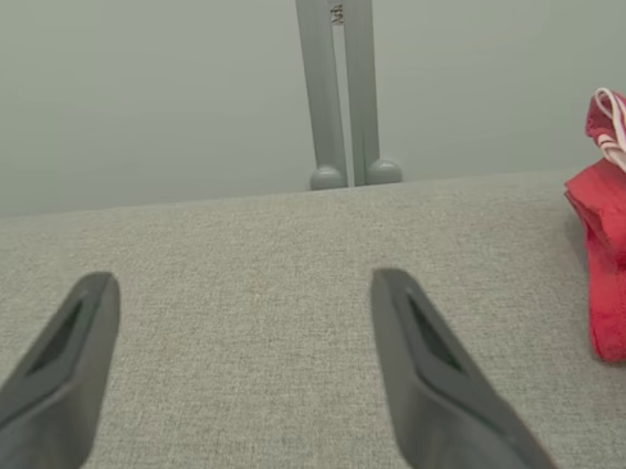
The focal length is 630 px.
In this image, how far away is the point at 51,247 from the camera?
1.366 feet

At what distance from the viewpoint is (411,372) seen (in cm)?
8.9

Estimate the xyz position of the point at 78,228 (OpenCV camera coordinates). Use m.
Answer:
(-0.169, -0.004, 0.441)

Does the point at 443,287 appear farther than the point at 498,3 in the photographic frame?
No

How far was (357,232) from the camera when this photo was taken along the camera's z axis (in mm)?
390

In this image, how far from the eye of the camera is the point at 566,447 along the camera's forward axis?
0.241 meters

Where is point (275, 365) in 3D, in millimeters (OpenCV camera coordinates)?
(-17, 60, 289)

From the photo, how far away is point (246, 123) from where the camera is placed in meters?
0.750

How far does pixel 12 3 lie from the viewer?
68.1 cm

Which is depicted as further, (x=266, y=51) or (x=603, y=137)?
(x=266, y=51)

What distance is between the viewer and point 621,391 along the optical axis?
0.860 feet

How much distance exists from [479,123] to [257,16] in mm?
273

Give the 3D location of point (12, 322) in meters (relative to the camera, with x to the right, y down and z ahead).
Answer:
(-0.169, 0.050, 0.338)

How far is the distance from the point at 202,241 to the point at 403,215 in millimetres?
127

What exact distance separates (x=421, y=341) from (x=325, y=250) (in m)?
0.277

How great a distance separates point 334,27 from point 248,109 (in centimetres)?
13.2

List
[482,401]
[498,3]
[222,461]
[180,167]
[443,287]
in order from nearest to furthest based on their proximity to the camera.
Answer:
1. [482,401]
2. [222,461]
3. [443,287]
4. [498,3]
5. [180,167]

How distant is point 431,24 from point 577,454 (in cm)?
53.8

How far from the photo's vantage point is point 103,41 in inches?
27.61

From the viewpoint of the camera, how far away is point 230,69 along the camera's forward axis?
2.352 ft

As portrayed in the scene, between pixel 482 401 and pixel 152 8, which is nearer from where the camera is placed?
pixel 482 401

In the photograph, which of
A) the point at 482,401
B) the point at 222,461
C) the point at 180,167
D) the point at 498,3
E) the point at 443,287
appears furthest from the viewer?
the point at 180,167
